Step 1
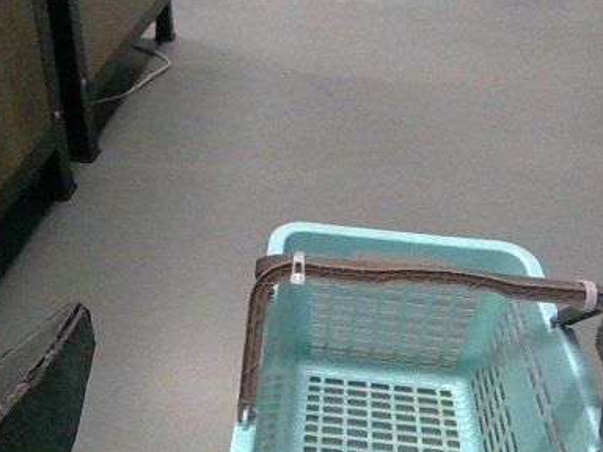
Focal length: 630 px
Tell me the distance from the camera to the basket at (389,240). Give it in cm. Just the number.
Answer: 68.3
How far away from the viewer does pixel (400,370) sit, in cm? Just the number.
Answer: 77.5
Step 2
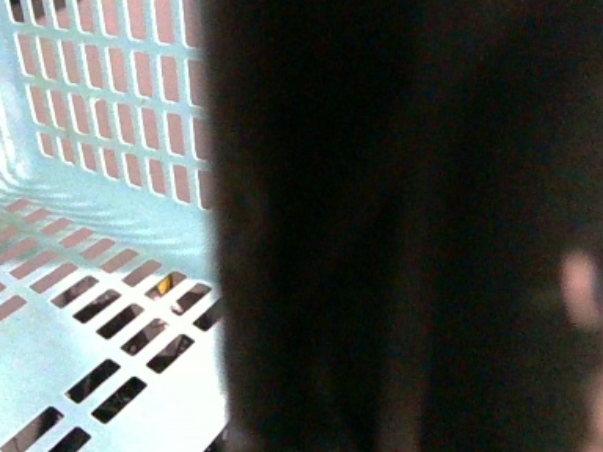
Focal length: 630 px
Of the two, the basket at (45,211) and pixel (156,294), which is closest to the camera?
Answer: pixel (156,294)
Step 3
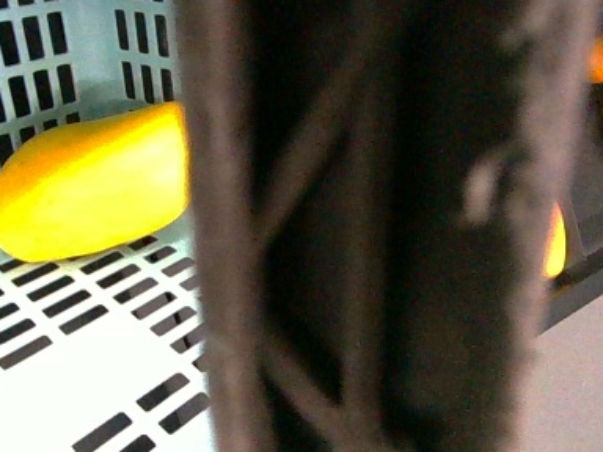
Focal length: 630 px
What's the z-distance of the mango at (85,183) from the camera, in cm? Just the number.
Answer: 26.7
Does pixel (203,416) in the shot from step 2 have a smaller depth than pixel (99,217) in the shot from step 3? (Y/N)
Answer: Y
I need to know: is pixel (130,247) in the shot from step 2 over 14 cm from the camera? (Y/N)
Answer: Y
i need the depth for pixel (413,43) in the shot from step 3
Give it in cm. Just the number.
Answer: 6.5
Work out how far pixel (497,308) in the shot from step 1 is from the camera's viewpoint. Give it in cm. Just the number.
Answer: 70.6
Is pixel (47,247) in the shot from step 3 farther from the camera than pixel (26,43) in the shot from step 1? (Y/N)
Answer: N
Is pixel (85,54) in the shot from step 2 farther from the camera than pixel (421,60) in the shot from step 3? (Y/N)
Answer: Y
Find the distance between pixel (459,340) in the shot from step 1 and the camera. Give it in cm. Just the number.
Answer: 75.1
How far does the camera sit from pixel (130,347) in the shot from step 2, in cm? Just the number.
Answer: 26.1
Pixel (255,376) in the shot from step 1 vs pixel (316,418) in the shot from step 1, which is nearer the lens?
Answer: pixel (255,376) in the shot from step 1
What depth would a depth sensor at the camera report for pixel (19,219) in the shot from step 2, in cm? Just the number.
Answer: 33.1
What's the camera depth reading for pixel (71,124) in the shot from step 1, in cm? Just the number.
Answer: 107.7
